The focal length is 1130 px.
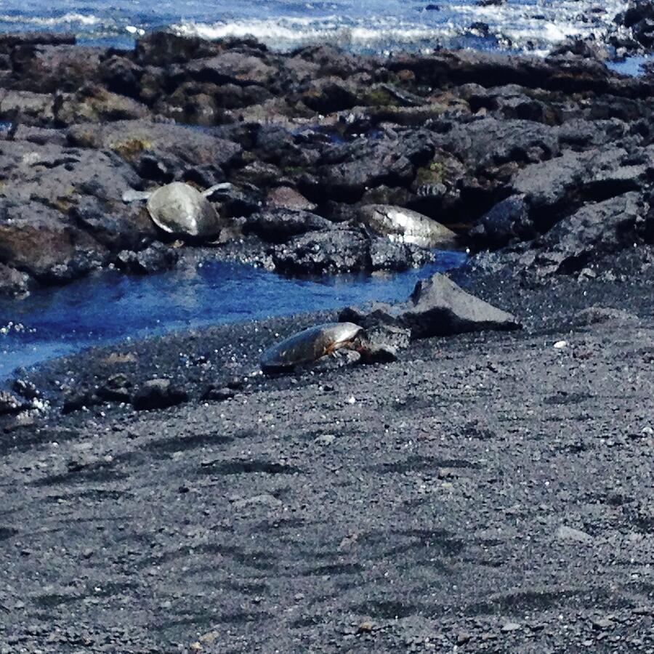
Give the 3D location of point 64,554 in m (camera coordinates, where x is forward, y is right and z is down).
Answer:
(5.16, -1.20, 1.04)

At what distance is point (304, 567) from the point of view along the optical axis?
15.9 ft

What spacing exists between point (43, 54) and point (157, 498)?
17396mm

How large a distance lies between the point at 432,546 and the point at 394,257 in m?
7.00

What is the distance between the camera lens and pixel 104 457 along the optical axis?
6.30 m

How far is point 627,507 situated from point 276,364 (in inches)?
137

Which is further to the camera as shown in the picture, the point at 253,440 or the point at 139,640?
the point at 253,440

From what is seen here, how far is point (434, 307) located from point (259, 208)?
4.92 meters

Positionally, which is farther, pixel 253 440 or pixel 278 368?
pixel 278 368

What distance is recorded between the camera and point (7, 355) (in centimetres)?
903

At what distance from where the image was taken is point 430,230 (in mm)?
12797

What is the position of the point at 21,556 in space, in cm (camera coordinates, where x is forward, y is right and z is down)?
(516, -140, 105)

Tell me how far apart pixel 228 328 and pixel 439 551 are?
16.6 ft

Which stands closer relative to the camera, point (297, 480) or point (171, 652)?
point (171, 652)

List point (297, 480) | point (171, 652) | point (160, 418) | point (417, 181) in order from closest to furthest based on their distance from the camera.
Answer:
point (171, 652)
point (297, 480)
point (160, 418)
point (417, 181)

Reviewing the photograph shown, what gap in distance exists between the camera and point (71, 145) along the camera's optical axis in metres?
14.7

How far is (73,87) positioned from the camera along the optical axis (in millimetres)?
20469

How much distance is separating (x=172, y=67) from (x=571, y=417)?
16.7 m

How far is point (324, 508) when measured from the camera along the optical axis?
17.5 ft

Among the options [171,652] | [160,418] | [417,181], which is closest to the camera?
[171,652]

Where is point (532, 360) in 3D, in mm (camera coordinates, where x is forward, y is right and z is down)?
(7281, 1326, 214)

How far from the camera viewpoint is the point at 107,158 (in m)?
13.1

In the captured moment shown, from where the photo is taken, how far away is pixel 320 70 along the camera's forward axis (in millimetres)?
22938
